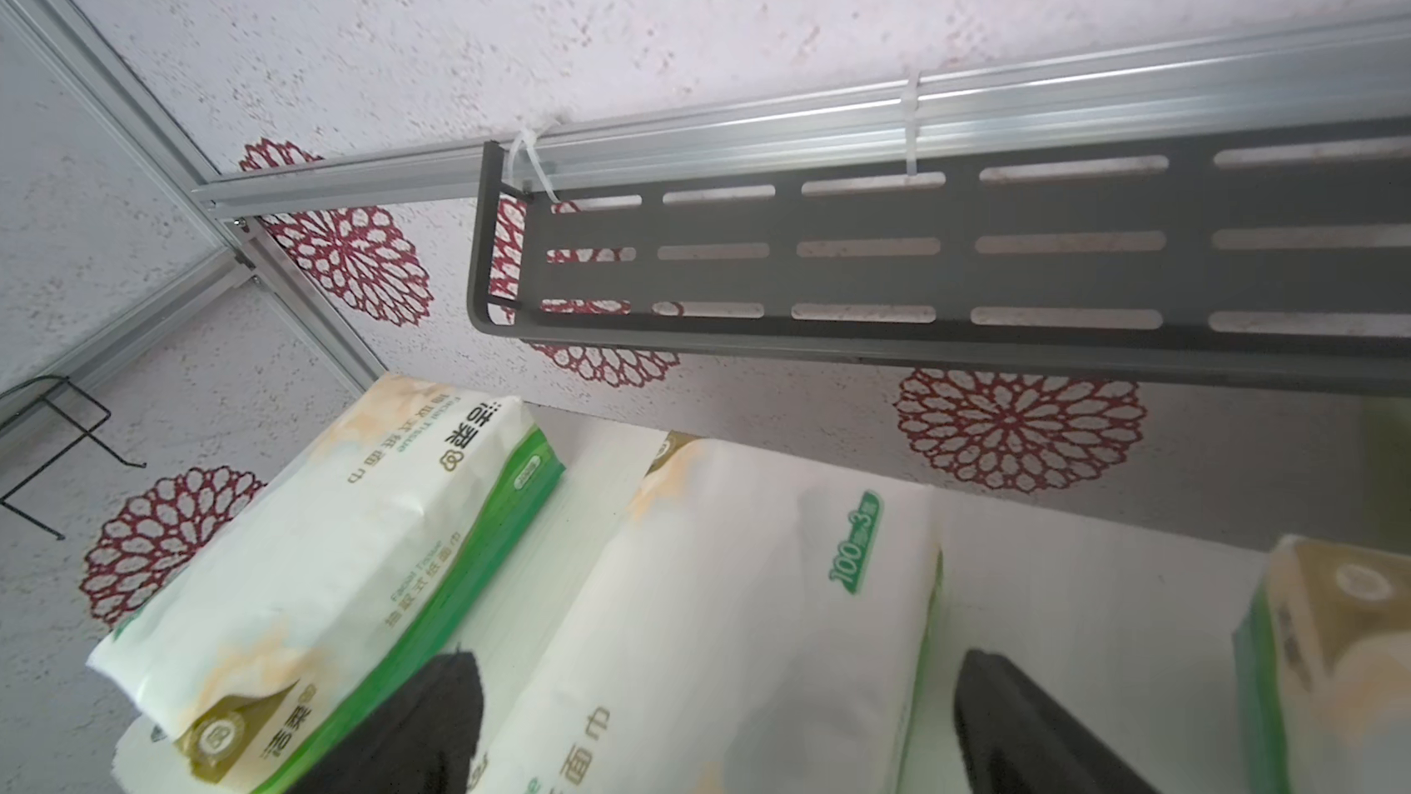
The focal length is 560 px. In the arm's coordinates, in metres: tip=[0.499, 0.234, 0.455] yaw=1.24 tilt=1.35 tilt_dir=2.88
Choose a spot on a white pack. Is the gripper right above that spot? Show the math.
White pack: pixel (703, 730)
Spot straight below the gripper: (760, 754)
Gap right in the image ≈ -0.012 m
Gap up in the image ≈ 0.005 m
Image right, in the arm's axes = (cos(yaw), sin(yaw)) = (cos(1.24), sin(1.24)) = (0.325, 0.946)
Image up, in the arm's axes = (-sin(yaw), cos(yaw)) = (-0.946, 0.325)
Move = gap right × image right + gap up × image up = -0.012 × (0.325, 0.946) + 0.005 × (-0.946, 0.325) = (-0.009, -0.010) m
Goal = tip + move = (0.499, 0.234) + (-0.009, -0.010) = (0.490, 0.224) m
Length of the move = √((-0.009)² + (-0.010)²) = 0.013 m
Lined up (within 0.02 m)? 0.013 < 0.02, so yes
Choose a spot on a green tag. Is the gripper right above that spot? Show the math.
Green tag: pixel (848, 563)
Spot straight below the gripper: (760, 754)
Gap right in the image ≈ 0.023 m
Gap up in the image ≈ 0.037 m
Image right, in the arm's axes = (cos(yaw), sin(yaw)) = (cos(1.24), sin(1.24)) = (0.325, 0.946)
Image up, in the arm's axes = (-sin(yaw), cos(yaw)) = (-0.946, 0.325)
Move = gap right × image right + gap up × image up = 0.023 × (0.325, 0.946) + 0.037 × (-0.946, 0.325) = (-0.028, 0.034) m
Goal = tip + move = (0.499, 0.234) + (-0.028, 0.034) = (0.471, 0.268) m
Length of the move = √((-0.028)² + 0.034²) = 0.044 m
Lined up (within 0.02 m)? 0.044 ≥ 0.02, so no
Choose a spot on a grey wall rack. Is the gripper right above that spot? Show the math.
Grey wall rack: pixel (1275, 258)
Spot straight below the gripper: (760, 754)
Gap right in the image ≈ 0.209 m
Gap up in the image ≈ 0.160 m
Image right, in the arm's axes = (cos(yaw), sin(yaw)) = (cos(1.24), sin(1.24)) = (0.325, 0.946)
Image up, in the arm's axes = (-sin(yaw), cos(yaw)) = (-0.946, 0.325)
Move = gap right × image right + gap up × image up = 0.209 × (0.325, 0.946) + 0.160 × (-0.946, 0.325) = (-0.083, 0.250) m
Goal = tip + move = (0.499, 0.234) + (-0.083, 0.250) = (0.416, 0.484) m
Length of the move = √((-0.083)² + 0.250²) = 0.263 m
Lined up (within 0.02 m)? 0.263 ≥ 0.02, so no
